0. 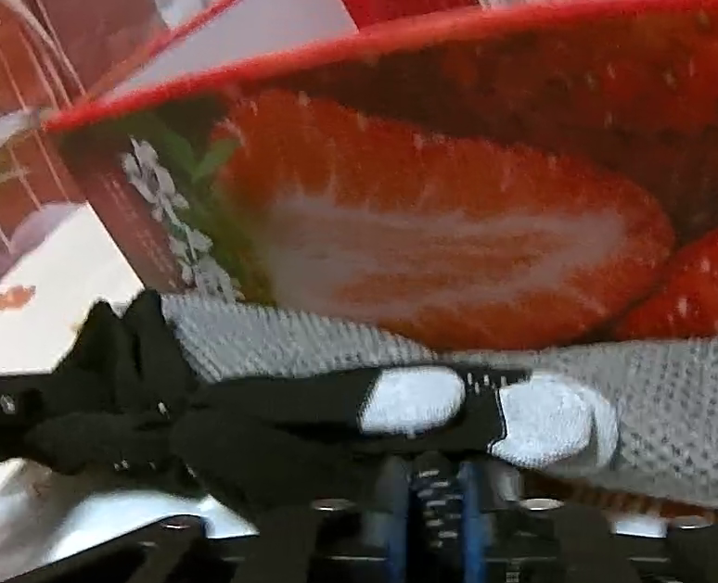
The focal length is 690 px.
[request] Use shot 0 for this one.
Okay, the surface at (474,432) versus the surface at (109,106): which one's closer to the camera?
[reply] surface at (474,432)
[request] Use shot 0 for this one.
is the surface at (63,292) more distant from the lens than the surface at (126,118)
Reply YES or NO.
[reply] YES
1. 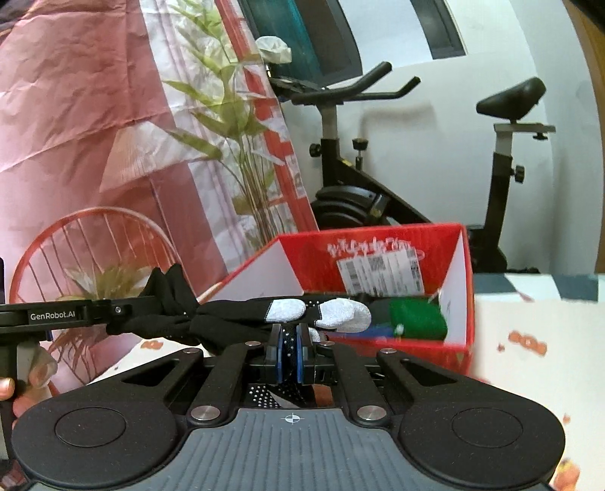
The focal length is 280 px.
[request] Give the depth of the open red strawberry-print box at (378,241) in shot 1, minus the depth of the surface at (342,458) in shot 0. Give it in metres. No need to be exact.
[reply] 0.22
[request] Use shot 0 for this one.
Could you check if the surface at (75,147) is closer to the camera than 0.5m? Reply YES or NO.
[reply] YES
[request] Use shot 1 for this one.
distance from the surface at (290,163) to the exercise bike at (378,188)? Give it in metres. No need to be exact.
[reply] 0.30
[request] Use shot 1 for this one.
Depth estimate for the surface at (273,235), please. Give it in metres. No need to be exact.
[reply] 0.83
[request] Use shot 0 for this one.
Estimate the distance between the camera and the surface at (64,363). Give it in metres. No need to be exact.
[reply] 0.22
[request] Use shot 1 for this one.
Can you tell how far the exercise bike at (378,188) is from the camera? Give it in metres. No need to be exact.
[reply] 0.89
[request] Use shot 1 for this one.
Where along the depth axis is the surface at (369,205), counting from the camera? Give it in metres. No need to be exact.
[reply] 0.91
